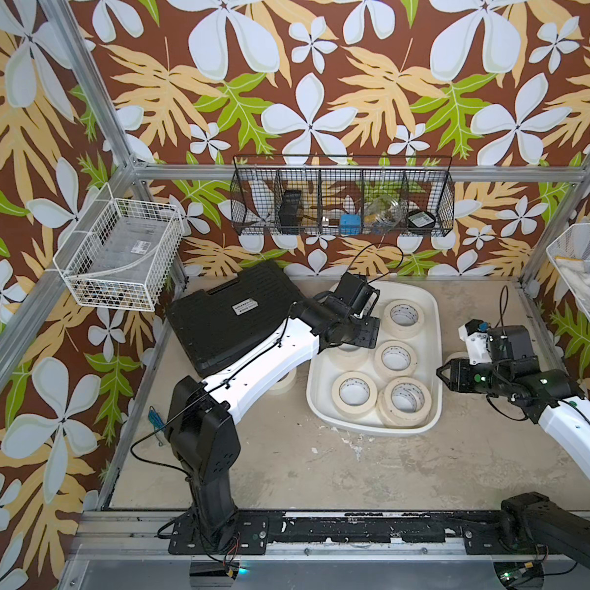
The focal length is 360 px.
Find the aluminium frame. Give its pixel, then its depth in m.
(167, 562), 0.721 m
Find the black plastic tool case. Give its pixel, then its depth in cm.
(253, 303), 106.8 cm
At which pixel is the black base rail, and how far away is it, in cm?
(442, 533), 75.8 cm
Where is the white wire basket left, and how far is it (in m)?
(123, 253), 0.802 m
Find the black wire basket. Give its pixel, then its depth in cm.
(413, 195), 100.4 cm
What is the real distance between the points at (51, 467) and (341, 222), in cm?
82.9
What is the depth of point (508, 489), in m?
0.814
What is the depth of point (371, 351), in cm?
101.5
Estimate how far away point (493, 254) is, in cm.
120.2
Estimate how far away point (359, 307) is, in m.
0.654
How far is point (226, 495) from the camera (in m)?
0.612
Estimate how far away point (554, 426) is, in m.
0.519
